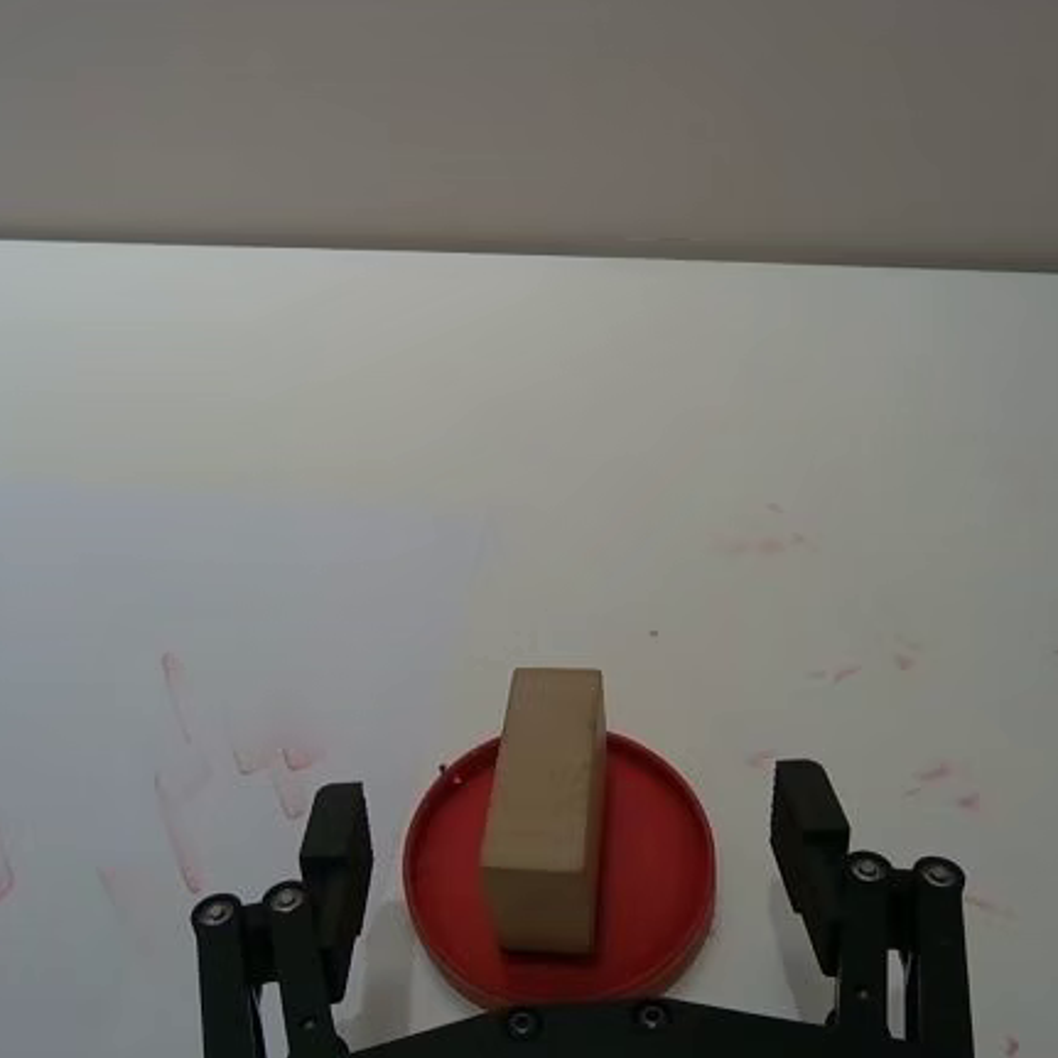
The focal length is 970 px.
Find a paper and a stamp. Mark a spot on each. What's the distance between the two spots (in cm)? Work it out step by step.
Paper: pixel (79, 649), depth ≈ 26.9 cm
Stamp: pixel (543, 806), depth ≈ 18.1 cm
Gap across the image ≈ 13.3 cm
Depth gap = 26.9 − 18.1 = 8.8 cm
Total distance = √(gap across the image² + depth gap²) = √(13.3² + 8.8²) = 15.9 cm
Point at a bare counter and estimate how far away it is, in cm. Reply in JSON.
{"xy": [865, 403], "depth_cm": 34.6}
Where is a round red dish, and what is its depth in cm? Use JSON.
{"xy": [438, 857], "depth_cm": 21.0}
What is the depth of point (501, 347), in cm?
37.7
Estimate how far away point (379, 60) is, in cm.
39.3
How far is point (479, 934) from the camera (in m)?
0.20
